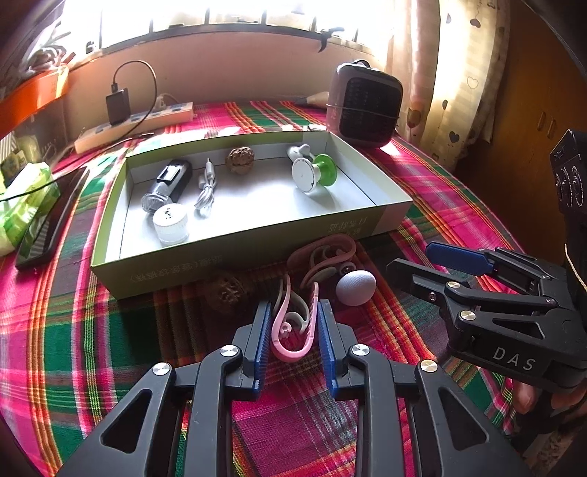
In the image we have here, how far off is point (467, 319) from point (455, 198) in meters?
0.302

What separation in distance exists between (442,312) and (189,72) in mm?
615

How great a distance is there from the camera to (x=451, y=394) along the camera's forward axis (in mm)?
47

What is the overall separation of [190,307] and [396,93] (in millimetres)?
367

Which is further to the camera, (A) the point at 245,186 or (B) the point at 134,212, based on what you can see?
(A) the point at 245,186

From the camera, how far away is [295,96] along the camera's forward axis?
51.4 centimetres

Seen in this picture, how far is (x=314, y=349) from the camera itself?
119mm

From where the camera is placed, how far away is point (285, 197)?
0.204m

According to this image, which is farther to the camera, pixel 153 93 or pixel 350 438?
pixel 153 93

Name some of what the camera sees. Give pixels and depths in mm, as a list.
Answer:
- looped strap [290,352]: 101 mm
- spool [325,170]: 205 mm
- box [235,239]: 121 mm

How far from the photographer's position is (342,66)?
0.774 ft

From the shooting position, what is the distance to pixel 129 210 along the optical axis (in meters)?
0.165

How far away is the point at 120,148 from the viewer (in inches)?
10.06

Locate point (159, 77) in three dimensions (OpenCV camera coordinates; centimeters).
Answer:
(-31.4, -40.3, 34.1)

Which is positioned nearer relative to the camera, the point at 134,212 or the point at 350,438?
the point at 350,438

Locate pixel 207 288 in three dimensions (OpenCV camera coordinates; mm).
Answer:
(-47, 21, 115)

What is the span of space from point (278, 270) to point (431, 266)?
0.136m

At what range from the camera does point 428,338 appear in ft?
0.424
